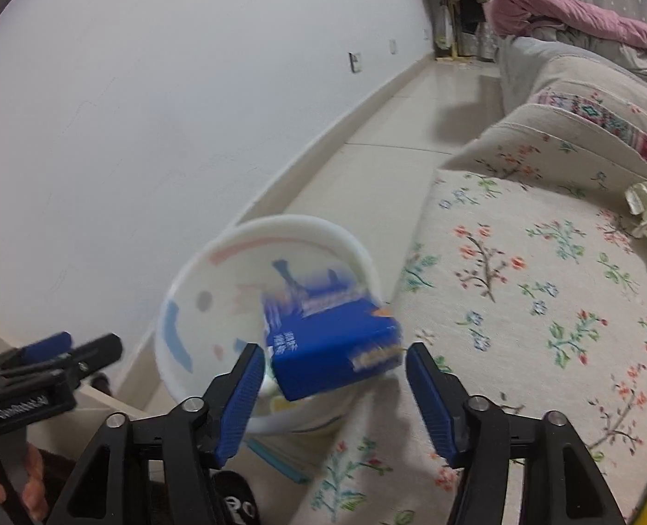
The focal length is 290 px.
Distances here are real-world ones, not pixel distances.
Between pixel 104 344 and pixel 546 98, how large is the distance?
381mm

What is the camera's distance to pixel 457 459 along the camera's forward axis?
55mm

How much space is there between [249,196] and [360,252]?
0.540 meters

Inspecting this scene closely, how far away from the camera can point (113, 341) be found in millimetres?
138

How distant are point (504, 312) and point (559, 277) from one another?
5.5 centimetres

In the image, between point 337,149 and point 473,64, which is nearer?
point 337,149

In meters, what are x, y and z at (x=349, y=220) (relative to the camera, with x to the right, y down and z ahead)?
(0.065, -0.106, 0.705)

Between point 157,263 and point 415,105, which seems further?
point 415,105

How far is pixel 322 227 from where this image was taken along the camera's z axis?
9.44 inches

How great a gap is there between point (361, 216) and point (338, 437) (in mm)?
618

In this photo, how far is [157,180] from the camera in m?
0.462

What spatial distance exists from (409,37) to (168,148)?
1.702 meters

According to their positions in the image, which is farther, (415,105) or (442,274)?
(415,105)

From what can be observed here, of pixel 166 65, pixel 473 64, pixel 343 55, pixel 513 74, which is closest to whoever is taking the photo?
pixel 166 65

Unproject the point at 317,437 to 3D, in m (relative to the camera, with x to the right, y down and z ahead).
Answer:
(-0.009, 0.199, 0.283)

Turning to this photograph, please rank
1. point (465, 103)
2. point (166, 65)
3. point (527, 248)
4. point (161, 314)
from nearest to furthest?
point (527, 248)
point (161, 314)
point (166, 65)
point (465, 103)

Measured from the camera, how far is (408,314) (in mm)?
155

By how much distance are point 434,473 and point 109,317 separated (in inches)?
22.10

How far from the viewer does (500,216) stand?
18.2 cm

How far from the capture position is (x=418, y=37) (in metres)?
1.471

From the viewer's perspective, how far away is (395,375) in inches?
5.23

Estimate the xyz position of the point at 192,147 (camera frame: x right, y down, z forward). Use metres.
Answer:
(-0.269, -0.238, 0.509)

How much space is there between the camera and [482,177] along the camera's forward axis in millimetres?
213
